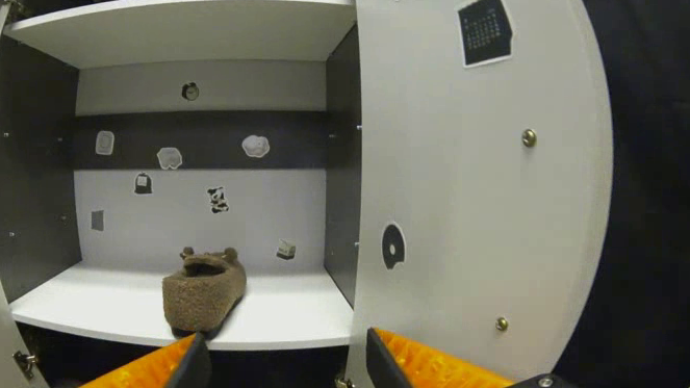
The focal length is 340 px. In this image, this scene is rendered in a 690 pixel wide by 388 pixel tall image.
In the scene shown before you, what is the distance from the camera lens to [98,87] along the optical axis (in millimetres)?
495

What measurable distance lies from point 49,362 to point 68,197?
371 millimetres

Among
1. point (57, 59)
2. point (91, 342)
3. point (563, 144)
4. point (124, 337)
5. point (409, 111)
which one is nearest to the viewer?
point (563, 144)

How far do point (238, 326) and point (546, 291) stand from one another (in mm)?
368

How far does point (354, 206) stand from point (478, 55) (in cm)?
31.1

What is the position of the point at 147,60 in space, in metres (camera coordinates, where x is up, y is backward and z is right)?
(0.292, -0.506, -0.368)

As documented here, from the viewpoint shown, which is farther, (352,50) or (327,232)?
(327,232)

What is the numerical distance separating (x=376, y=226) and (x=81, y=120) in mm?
608

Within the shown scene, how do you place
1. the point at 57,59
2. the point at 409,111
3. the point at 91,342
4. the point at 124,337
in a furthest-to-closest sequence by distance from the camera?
the point at 91,342
the point at 57,59
the point at 124,337
the point at 409,111

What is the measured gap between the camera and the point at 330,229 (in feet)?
2.01

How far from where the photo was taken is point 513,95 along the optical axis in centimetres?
14.0

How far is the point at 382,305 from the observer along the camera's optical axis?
0.960 ft

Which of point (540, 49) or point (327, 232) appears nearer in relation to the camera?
point (540, 49)

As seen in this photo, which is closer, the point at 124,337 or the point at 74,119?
the point at 124,337

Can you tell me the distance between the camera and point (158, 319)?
0.36 metres

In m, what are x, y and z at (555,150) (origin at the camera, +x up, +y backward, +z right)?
(0.019, -0.119, 0.090)

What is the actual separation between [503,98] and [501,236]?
77 millimetres

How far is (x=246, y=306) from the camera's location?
441 mm

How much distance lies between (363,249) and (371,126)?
0.14 meters

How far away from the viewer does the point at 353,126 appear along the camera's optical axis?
17.62 inches

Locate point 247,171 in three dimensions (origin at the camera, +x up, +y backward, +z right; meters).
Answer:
(0.049, -0.615, -0.186)

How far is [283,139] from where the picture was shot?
0.63m

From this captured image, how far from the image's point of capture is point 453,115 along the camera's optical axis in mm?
191
